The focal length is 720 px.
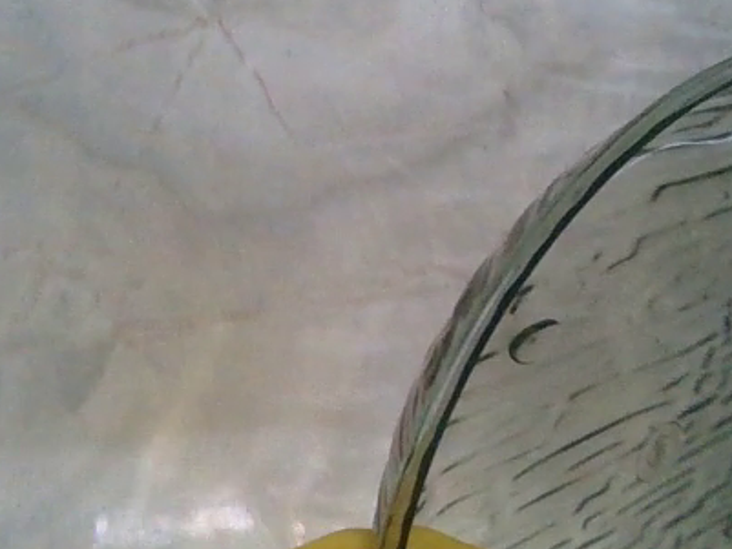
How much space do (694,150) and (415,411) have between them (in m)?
0.063

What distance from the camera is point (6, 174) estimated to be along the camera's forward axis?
82mm

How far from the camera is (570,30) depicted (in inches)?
4.06

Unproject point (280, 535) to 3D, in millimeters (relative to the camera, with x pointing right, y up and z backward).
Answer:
(-14, -42, -113)

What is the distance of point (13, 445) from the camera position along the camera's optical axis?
0.303ft

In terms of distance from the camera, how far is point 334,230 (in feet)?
0.327

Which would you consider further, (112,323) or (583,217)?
(583,217)

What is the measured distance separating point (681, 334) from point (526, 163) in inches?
1.94

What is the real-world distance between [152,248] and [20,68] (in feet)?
0.083

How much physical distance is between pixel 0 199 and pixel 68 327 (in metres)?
0.018

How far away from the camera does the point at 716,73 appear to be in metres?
0.115

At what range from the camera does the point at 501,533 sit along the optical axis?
0.422 ft

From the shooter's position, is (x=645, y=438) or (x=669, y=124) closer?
(x=669, y=124)

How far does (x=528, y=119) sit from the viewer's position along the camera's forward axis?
105 millimetres

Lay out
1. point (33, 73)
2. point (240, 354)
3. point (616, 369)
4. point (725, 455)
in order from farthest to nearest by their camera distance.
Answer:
point (725, 455) → point (616, 369) → point (240, 354) → point (33, 73)

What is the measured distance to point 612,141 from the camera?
109 millimetres

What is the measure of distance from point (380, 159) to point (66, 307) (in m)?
0.045

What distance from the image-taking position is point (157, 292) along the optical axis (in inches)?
3.66

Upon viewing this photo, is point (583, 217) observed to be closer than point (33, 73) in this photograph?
No

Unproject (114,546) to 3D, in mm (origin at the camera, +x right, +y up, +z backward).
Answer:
(-36, -39, -102)

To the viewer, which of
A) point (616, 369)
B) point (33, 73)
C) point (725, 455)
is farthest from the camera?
point (725, 455)

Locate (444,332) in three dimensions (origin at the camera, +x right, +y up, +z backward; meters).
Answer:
(0.012, -0.009, -0.112)
